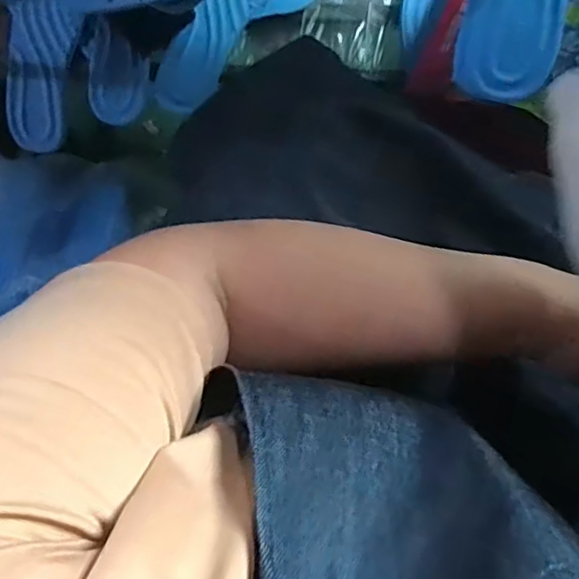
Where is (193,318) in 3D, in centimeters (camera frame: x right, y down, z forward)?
(-4.7, 1.1, 30.5)

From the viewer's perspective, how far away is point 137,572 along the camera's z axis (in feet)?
0.643

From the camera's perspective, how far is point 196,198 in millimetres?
549

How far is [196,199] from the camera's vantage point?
55.0 cm

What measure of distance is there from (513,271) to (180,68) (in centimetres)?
45.5

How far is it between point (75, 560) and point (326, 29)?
1.950 feet

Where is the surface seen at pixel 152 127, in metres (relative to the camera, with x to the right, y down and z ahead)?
(-0.155, -0.186, 0.669)

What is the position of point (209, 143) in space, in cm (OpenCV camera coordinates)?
(-7.2, -13.4, 53.2)

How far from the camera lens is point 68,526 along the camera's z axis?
198mm

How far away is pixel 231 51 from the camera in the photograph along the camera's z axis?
2.105ft

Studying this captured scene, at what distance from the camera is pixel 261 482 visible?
0.224 m

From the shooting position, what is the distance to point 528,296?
13.04 inches

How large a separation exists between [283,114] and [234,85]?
74 mm

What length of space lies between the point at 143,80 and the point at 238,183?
0.226 metres

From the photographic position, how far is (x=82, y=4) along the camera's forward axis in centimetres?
44.1

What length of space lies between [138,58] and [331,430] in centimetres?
50.9

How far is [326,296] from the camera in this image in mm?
333

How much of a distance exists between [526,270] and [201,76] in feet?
1.478
